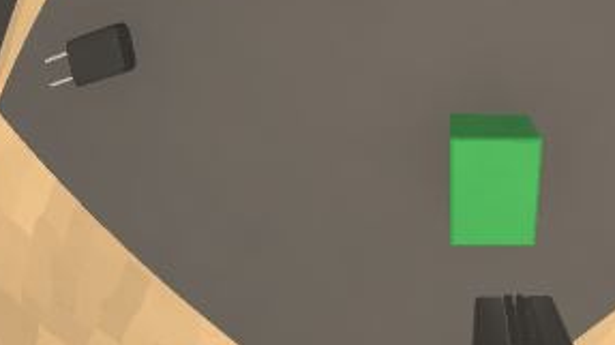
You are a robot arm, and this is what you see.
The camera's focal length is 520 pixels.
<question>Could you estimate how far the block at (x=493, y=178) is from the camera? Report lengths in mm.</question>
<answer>Roughly 184 millimeters from the viewpoint.</answer>
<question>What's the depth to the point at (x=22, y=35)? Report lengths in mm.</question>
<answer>About 264 millimeters.</answer>
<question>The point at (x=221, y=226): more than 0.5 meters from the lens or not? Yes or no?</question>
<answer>No</answer>
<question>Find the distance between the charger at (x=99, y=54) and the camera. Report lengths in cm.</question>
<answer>Roughly 23.4 centimeters.</answer>
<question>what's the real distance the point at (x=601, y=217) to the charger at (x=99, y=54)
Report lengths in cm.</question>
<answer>About 25.2 centimeters, straight-line.</answer>
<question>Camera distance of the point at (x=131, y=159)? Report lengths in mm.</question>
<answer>Somewhere near 268 millimeters.</answer>
